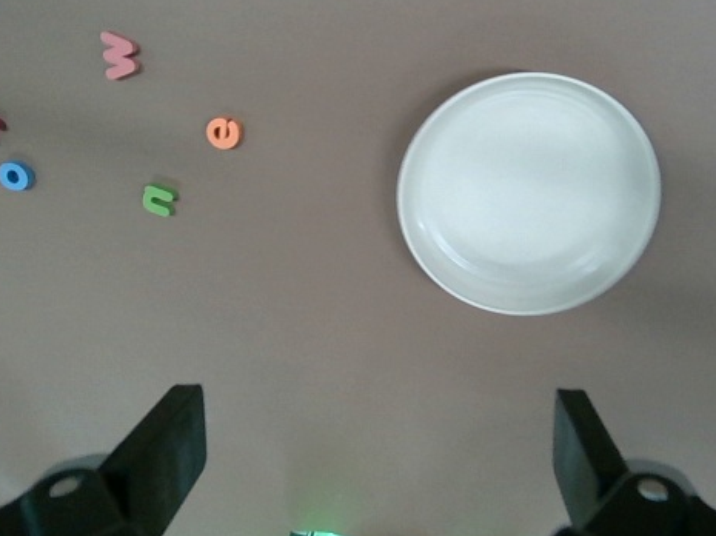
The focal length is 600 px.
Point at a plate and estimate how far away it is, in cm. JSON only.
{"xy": [528, 187], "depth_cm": 47.5}
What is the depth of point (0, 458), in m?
0.611
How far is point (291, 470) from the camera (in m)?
0.595
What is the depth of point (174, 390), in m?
0.143
